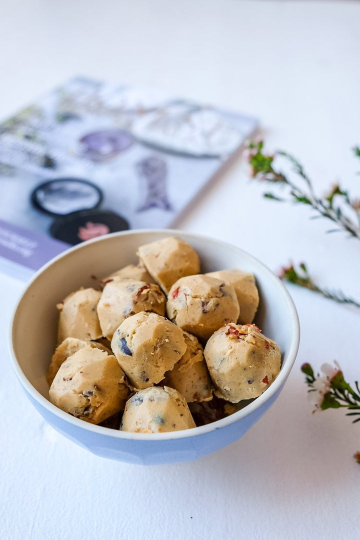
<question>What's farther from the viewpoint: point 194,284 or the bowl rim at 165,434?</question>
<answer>Looks like point 194,284.</answer>
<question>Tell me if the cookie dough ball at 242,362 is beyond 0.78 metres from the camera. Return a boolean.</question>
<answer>false</answer>
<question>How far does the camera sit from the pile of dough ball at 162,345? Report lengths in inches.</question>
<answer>Maybe 15.8 inches.</answer>
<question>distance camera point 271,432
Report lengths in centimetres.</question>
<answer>About 43.9 centimetres from the camera.</answer>
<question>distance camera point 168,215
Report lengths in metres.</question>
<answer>0.587 metres from the camera.</answer>
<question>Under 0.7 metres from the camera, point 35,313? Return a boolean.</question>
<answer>true</answer>
